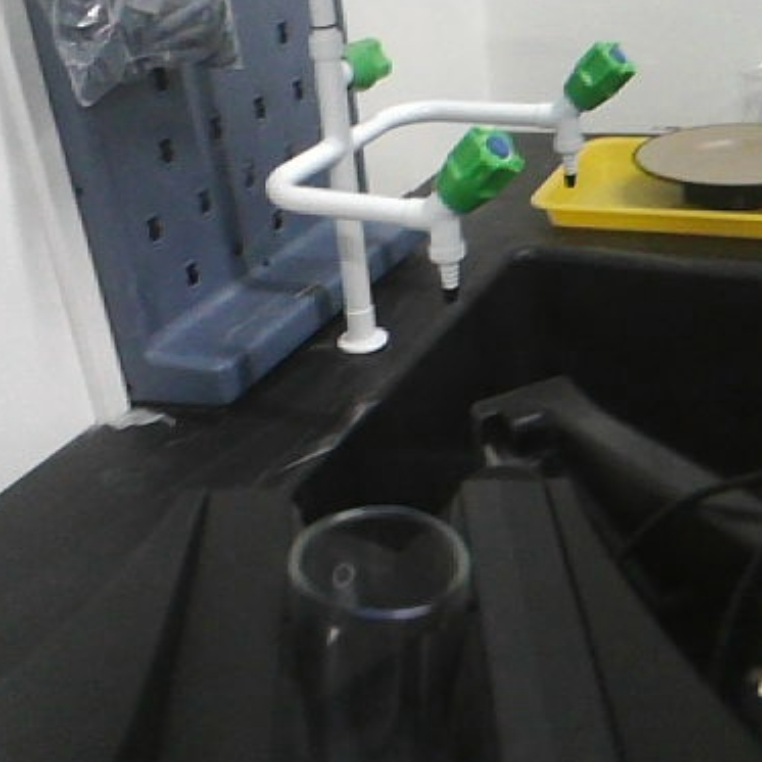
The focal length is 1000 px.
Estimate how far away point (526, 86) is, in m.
1.493
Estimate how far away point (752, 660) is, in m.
0.201
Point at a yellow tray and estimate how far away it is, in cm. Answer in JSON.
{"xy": [613, 197], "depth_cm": 114.1}
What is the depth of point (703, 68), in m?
1.374
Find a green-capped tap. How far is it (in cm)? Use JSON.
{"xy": [477, 168], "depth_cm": 63.1}
